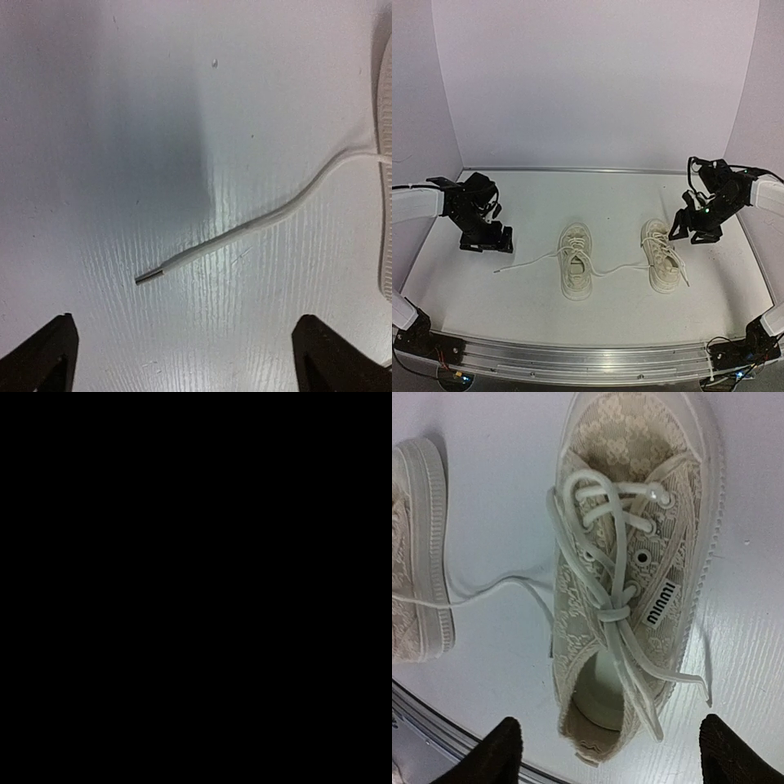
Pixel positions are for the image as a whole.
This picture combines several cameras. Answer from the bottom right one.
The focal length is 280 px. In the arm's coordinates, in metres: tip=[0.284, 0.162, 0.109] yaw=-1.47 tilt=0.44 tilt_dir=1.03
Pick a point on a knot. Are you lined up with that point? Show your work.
Knot: at (617, 610)
Where the gripper would land: (648, 672)
Error right in the picture ≈ -0.015 m
Error up in the picture ≈ 0.034 m
Picture right, in the arm's axes = (cos(yaw), sin(yaw)) = (cos(-1.47), sin(-1.47)) = (0.101, -0.995)
Picture up, in the arm's axes = (-sin(yaw), cos(yaw)) = (0.995, 0.101)
Move = error right · picture right + error up · picture up = -0.015 · (0.101, -0.995) + 0.034 · (0.995, 0.101) = (0.032, 0.018) m
New position = tip + move = (0.284, 0.162) + (0.032, 0.018) = (0.316, 0.180) m
Length of the move = √(0.032² + 0.018²) = 0.037 m
Lined up (within 0.02 m)? 0.037 ≥ 0.02, so no
